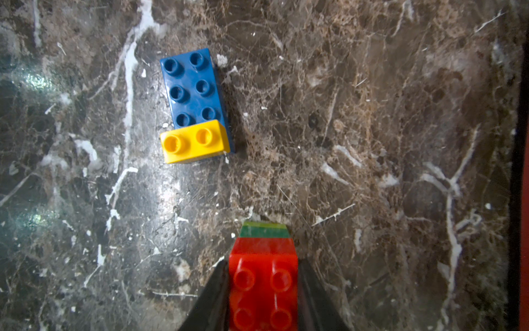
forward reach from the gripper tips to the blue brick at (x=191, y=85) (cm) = 6
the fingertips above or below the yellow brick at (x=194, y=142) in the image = below
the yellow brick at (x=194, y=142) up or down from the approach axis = up
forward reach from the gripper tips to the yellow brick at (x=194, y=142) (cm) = 3
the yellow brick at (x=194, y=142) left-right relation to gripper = left
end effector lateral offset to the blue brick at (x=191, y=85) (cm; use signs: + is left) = 5
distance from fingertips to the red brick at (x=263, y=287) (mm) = 13
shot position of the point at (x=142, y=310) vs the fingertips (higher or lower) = lower
